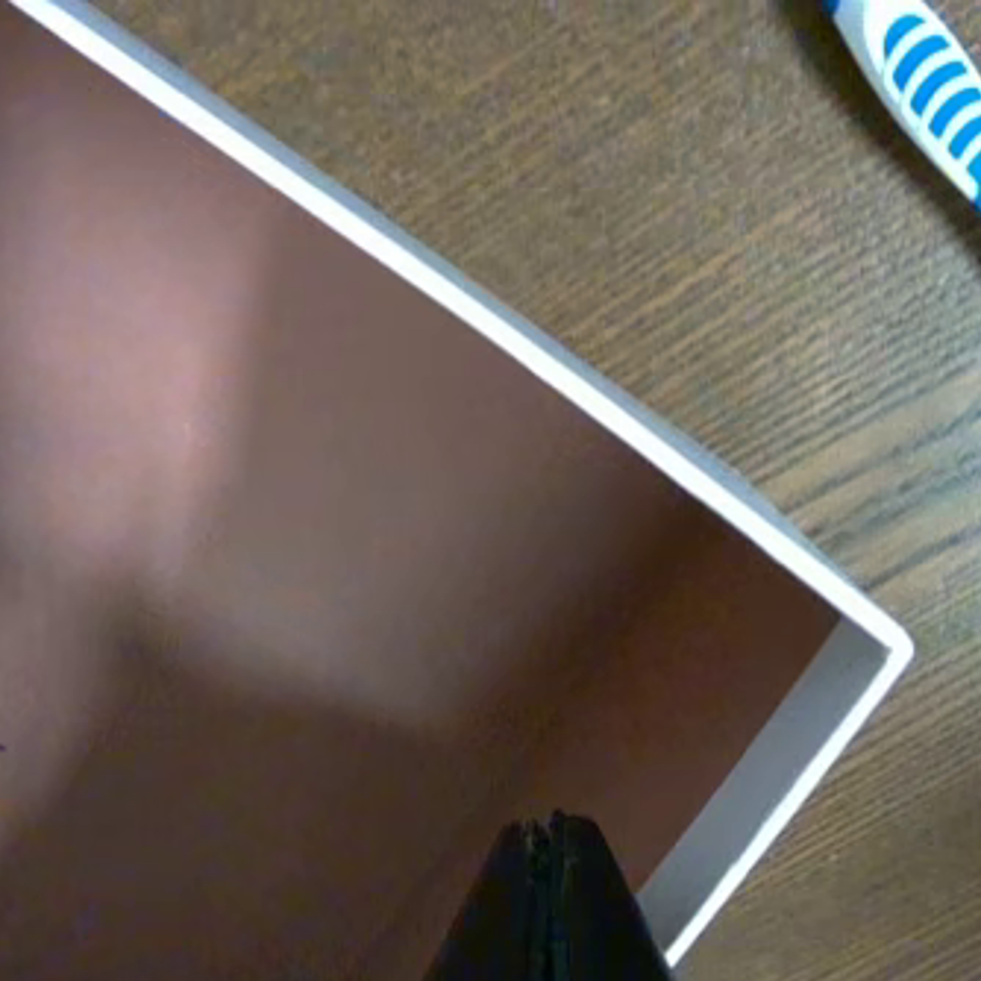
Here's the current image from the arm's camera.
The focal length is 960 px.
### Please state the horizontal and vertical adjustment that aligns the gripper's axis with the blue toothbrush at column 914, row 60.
Right by 2.2 in and up by 2.9 in.

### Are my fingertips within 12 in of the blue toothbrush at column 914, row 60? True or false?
True.

